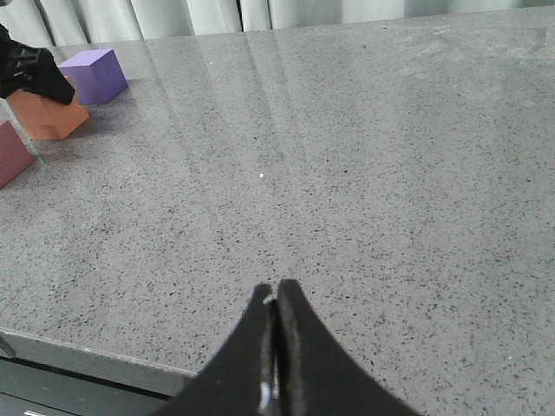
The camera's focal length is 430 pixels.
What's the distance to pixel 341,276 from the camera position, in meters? 0.306
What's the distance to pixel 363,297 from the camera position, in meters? 0.289
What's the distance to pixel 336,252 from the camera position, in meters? 0.324
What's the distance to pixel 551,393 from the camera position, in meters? 0.222
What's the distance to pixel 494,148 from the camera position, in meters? 0.388
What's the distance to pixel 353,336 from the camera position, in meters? 0.268
